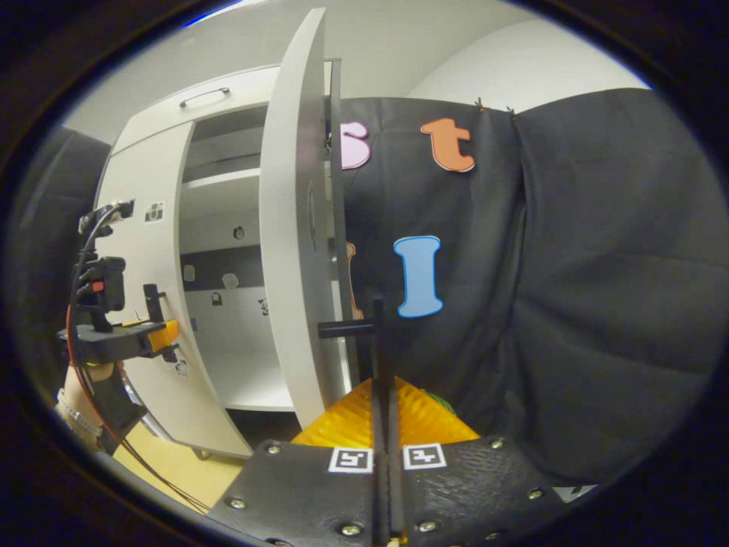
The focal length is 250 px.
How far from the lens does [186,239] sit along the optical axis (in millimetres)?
513

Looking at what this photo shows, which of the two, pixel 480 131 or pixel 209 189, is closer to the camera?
pixel 209 189

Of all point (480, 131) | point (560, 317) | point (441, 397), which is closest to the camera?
point (560, 317)

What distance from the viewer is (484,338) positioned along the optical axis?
2.627 ft

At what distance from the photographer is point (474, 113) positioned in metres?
0.71

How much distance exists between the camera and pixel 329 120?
28.7 centimetres

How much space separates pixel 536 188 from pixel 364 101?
72.9cm

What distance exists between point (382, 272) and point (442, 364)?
445mm

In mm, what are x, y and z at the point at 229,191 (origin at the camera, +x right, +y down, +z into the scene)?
(-253, -174, 382)

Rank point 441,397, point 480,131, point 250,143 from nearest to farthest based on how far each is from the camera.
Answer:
1. point 250,143
2. point 480,131
3. point 441,397

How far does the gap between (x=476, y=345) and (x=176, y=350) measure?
900 millimetres

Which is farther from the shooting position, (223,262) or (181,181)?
(223,262)

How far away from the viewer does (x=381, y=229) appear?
0.73 meters

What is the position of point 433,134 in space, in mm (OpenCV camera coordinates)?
(236, -561, 709)

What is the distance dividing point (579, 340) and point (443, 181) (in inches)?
29.48

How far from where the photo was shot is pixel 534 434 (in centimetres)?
63.5

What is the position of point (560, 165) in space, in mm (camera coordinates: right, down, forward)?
(663, -431, 547)

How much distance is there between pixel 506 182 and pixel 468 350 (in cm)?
70.7

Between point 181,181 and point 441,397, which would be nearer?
point 181,181

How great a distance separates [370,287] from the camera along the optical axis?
0.75m

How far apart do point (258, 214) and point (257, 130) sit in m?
0.23

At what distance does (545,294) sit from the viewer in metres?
0.65

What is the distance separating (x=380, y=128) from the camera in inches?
27.79
